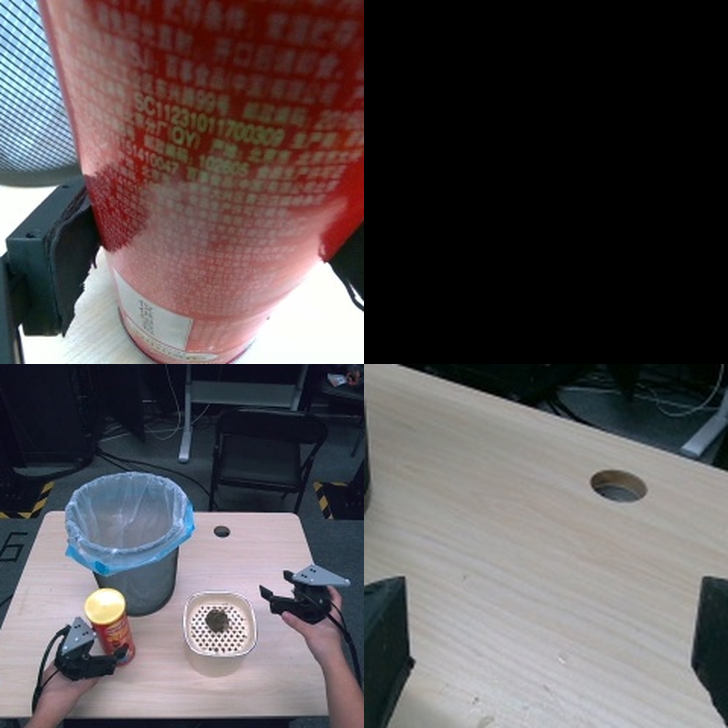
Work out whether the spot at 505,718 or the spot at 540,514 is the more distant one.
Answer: spot at 540,514
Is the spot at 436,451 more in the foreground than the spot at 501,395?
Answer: yes
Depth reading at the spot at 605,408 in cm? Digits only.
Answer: 194
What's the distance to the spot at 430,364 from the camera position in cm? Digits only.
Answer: 186
